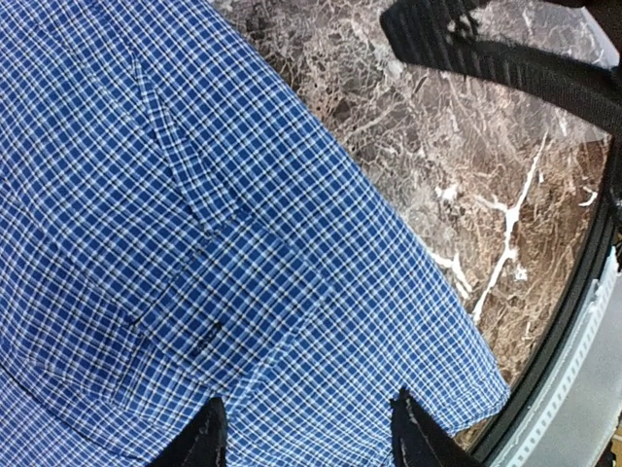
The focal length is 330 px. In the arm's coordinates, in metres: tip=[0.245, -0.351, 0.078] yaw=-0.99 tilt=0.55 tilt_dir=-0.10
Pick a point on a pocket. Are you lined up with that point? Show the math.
Pocket: pixel (247, 289)
Going straight down, the gripper lands at: (270, 360)
Gap right in the image ≈ -0.009 m
Gap up in the image ≈ 0.032 m
Image right, in the arm's axes = (cos(yaw), sin(yaw)) = (cos(-0.99), sin(-0.99)) = (0.549, -0.836)
Image up, in the arm's axes = (-sin(yaw), cos(yaw)) = (0.836, 0.549)
Move = gap right * image right + gap up * image up = -0.009 * (0.549, -0.836) + 0.032 * (0.836, 0.549) = (0.022, 0.025) m
Goal = tip + move = (0.245, -0.351) + (0.022, 0.025) = (0.267, -0.326) m
Distance to move = sqrt(0.022^2 + 0.025^2) = 0.033 m
Lined up (within 0.02 m)? 0.033 >= 0.02, so no
